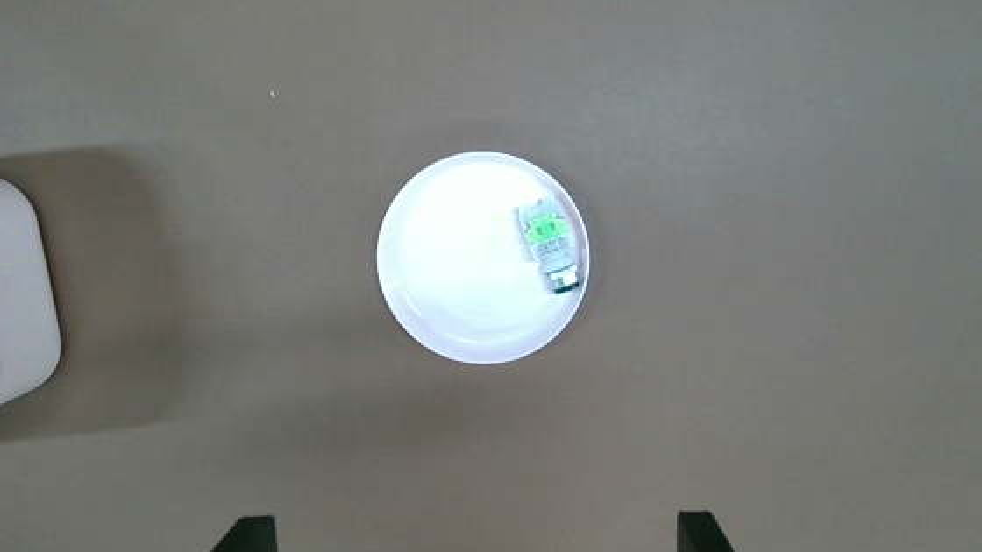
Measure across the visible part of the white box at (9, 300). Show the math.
Actual size ≈ 18.1 cm
Edges: (9, 184), (9, 398)
Size in pixels = 398 - 184 = 214 px
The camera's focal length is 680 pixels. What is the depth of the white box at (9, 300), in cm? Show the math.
Distance = focal length · actual size / size in pixels = 680 · 18.1 / 214 = 57.5 cm
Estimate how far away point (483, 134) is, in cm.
59.2
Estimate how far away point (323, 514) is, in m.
0.635
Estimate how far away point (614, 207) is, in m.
0.597
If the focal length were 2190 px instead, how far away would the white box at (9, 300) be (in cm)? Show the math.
Distance = focal length · actual size / size in pixels = 2190 · 18.1 / 214 = 185.2 cm
